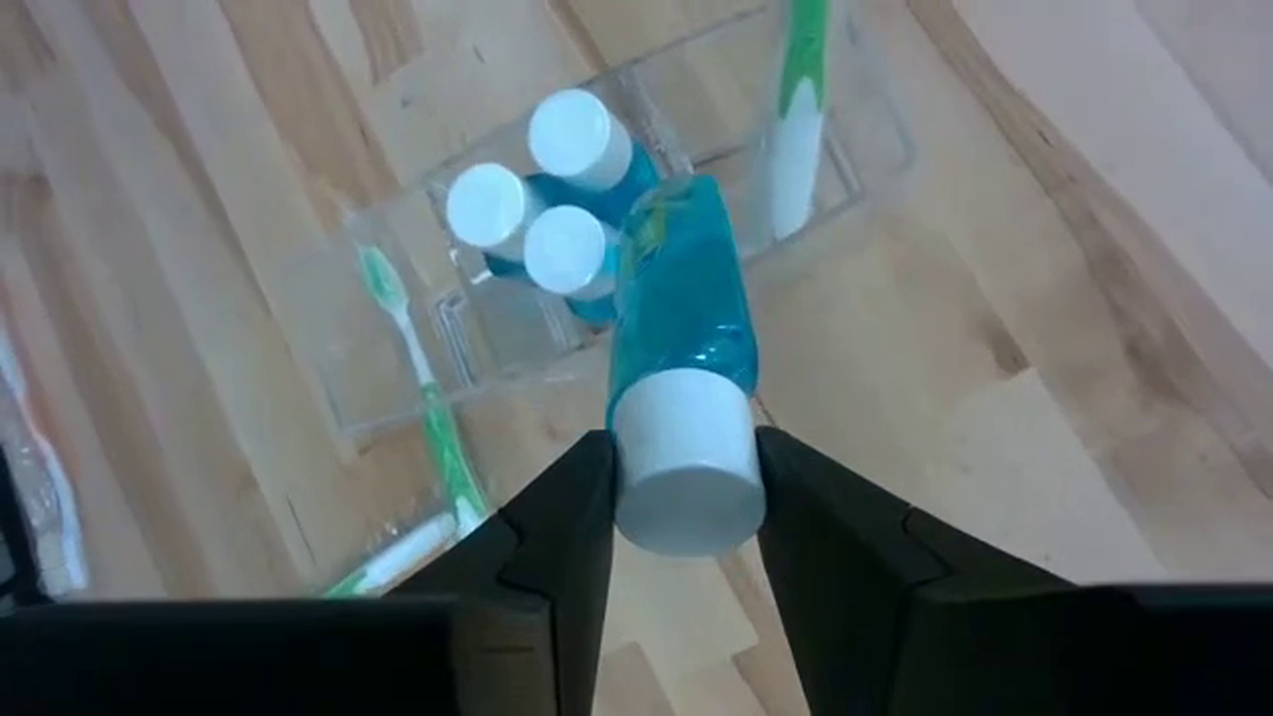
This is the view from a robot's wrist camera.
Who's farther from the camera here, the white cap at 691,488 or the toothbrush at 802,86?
The toothbrush
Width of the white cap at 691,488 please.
1.9 centimeters
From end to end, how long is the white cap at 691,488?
2.7 centimeters
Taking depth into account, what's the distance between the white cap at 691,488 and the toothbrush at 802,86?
12.4 centimeters
